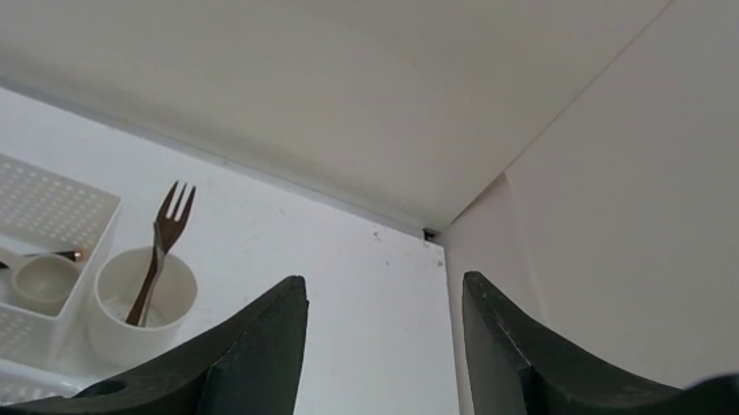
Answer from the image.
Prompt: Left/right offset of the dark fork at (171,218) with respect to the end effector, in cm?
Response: 18.4 cm left, approximately.

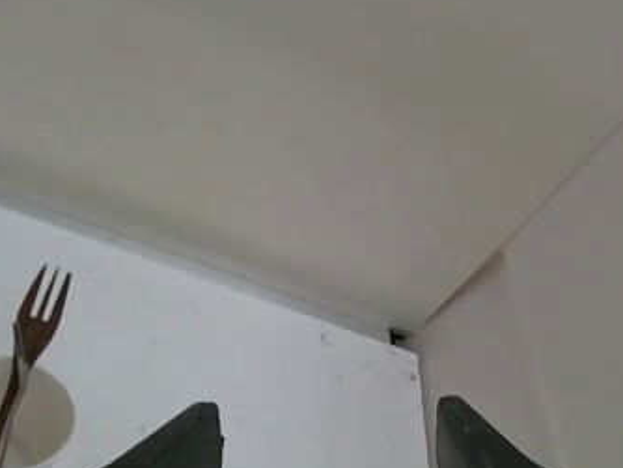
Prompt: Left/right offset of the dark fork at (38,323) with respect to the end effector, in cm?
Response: 18.0 cm left, approximately.

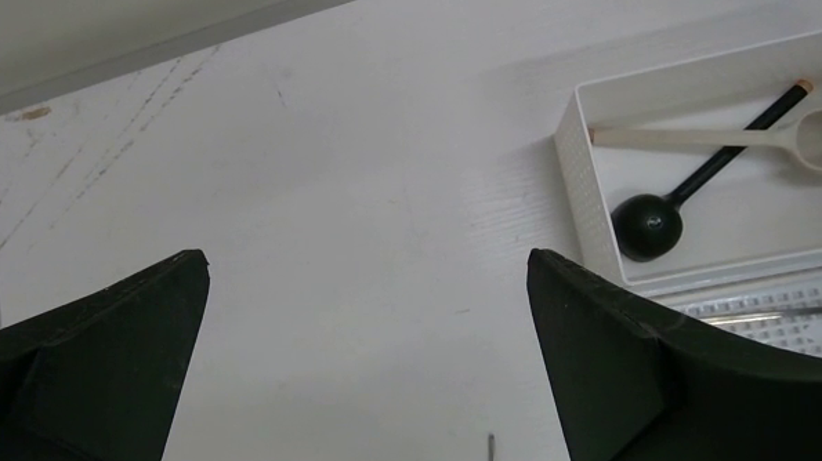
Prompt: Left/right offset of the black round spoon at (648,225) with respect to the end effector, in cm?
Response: 18.5 cm right, approximately.

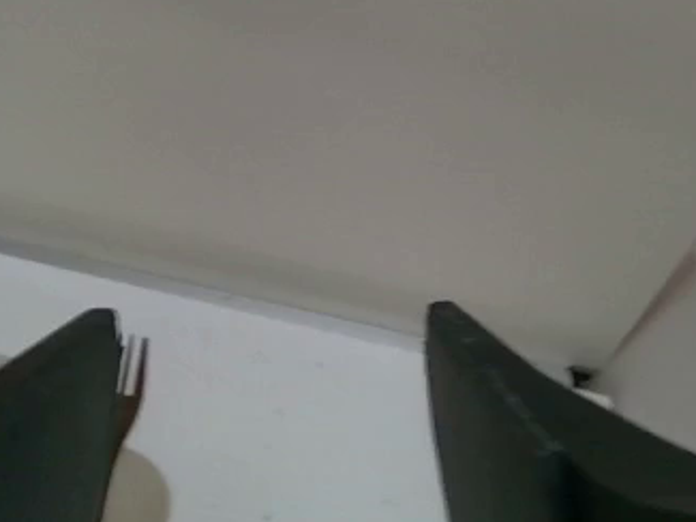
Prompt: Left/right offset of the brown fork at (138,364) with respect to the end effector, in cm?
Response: 8.5 cm left, approximately.

